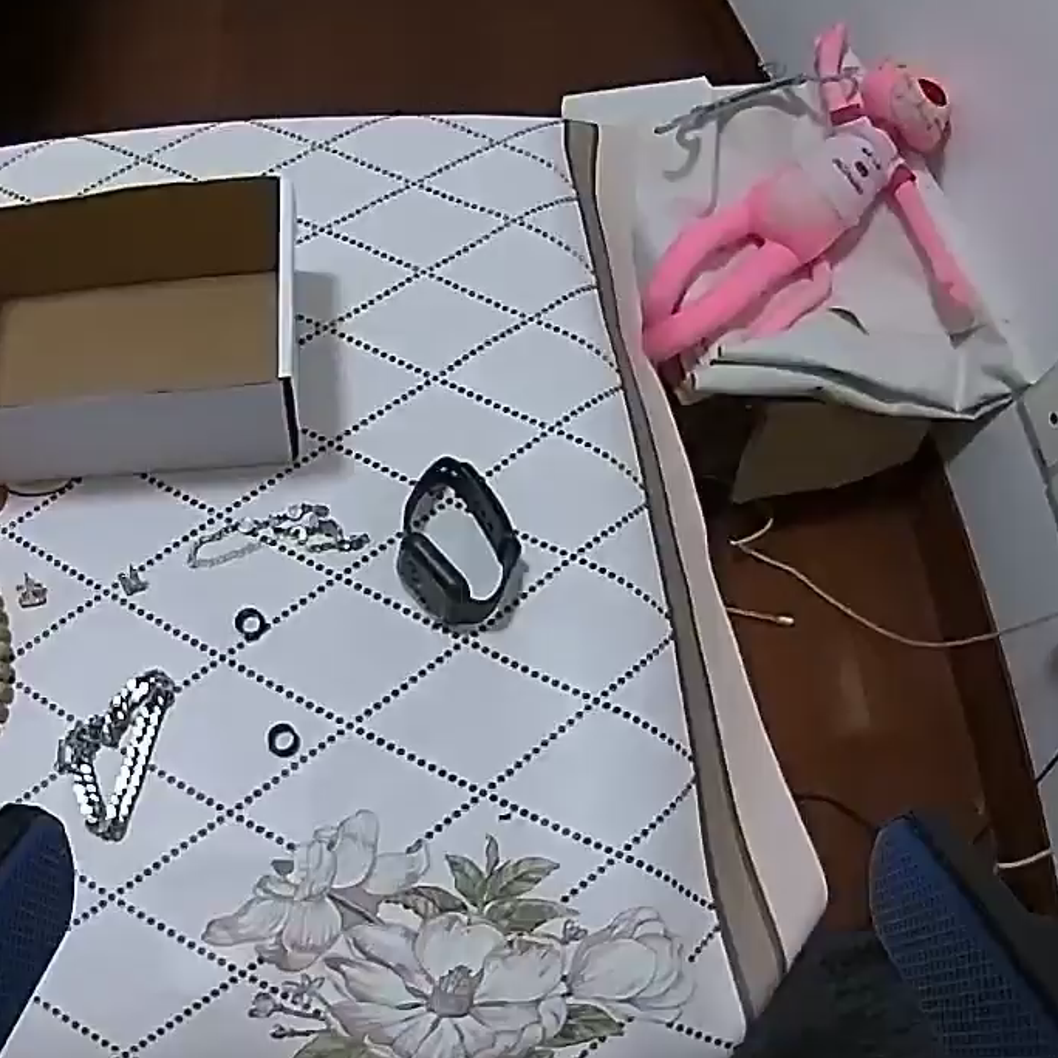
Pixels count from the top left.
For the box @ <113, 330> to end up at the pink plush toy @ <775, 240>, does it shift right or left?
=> Right.
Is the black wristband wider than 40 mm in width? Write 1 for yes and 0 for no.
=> 1
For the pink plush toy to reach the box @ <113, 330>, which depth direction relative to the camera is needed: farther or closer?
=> Closer.
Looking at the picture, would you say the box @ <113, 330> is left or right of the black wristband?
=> Left.
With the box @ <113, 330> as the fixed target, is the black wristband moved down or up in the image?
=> Up.
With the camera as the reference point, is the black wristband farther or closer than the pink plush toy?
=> Closer.
